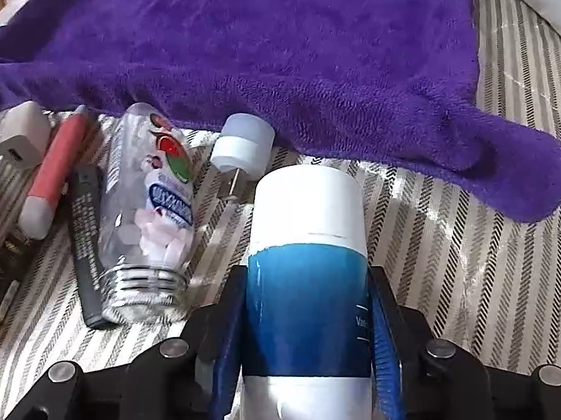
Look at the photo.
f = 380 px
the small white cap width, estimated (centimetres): 2.2
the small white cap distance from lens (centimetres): 14.7
